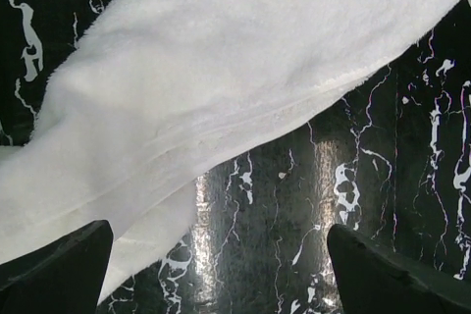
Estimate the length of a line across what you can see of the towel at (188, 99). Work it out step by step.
Real size ≈ 13.7 cm
Endpoints: (109, 5), (235, 155)
Size in the image = √((235 − 109)² + (155 − 5)²) = 196 px
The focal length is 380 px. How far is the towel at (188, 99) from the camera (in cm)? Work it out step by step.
Distance from the camera = focal length × real size / size in the image = 380 × 13.7 / 196 = 26.6 cm
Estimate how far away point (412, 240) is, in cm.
36.2
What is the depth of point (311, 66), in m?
0.304
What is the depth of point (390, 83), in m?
0.339
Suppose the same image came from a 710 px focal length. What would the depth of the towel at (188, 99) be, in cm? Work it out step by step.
Distance from the camera = focal length × real size / size in the image = 710 × 13.7 / 196 = 49.6 cm
